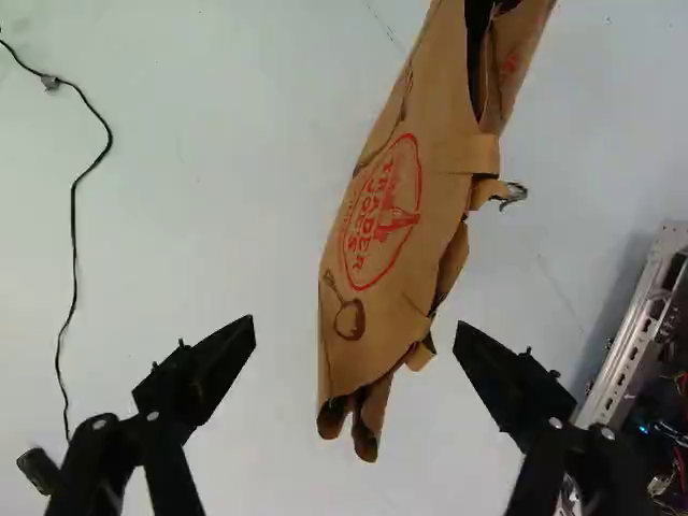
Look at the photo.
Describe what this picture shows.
A crumpled brown paper bag with red printing lies on a pale surface between two black gripper fingers, with a thin dark cable on the left and a metal-framed piece of electronics on the right.
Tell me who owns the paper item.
Can't tell from the photo.
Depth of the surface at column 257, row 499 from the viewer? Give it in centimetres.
72.1 centimetres
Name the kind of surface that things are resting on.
A plain, whitish flat surface.
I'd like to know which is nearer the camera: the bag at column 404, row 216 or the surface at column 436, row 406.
the bag at column 404, row 216
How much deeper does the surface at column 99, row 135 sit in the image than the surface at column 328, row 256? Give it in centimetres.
9.7 centimetres
